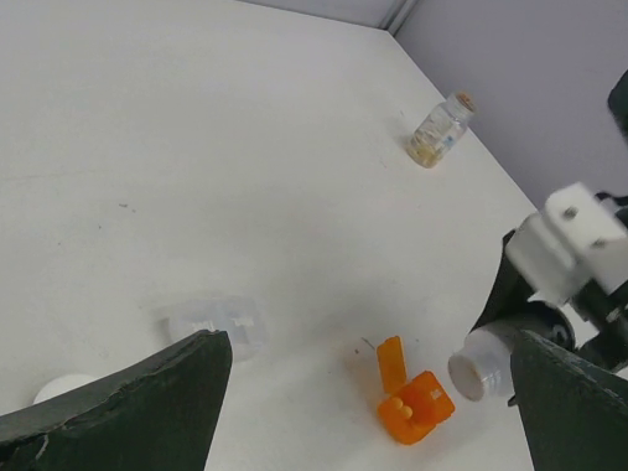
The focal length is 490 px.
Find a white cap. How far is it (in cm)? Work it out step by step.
Location: (481, 365)
Opposite edges: (478, 330), (482, 397)
Span in the image = √((482 - 478)² + (397 - 330)²) = 67 px
True span ≈ 4.5 cm
Distance from the camera = focal length × true span / span in the image = 490 × 4.5 / 67 = 32.9 cm
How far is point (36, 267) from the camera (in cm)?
29.4
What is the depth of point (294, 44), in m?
0.637
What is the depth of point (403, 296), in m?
0.471
